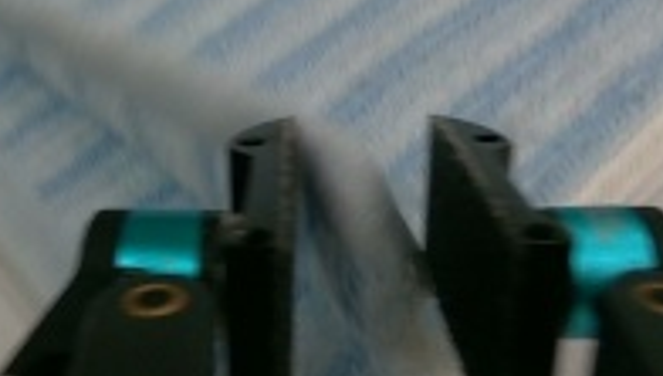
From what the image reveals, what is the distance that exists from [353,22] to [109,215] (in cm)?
10.5

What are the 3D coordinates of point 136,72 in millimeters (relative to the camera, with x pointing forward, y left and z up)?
(160, 43, 26)

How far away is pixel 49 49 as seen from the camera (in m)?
0.17

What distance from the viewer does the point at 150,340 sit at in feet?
0.21

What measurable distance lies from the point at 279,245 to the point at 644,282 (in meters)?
0.04

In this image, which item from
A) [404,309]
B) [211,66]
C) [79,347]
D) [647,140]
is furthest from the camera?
[211,66]

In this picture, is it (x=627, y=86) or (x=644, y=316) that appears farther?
(x=627, y=86)

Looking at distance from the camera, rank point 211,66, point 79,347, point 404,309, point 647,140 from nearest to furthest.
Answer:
point 79,347, point 404,309, point 647,140, point 211,66

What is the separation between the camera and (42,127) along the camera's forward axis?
0.17 metres

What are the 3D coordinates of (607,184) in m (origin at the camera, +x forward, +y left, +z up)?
(0.144, -0.053, 0.001)

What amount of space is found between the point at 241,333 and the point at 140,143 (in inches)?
3.78

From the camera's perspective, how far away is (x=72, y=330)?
69mm

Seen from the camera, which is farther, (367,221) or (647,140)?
(647,140)

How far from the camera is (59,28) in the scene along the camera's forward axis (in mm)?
171

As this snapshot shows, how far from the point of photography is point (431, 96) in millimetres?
159

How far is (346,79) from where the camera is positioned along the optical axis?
0.540 ft

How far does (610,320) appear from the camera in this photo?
69 mm

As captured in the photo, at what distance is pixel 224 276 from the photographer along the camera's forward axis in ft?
0.25

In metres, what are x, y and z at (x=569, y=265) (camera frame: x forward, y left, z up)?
(0.076, -0.024, -0.008)

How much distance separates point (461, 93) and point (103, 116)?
0.08m

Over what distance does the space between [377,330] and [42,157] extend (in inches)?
3.65

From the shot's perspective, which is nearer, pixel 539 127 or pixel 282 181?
pixel 282 181

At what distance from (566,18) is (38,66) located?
0.412 ft
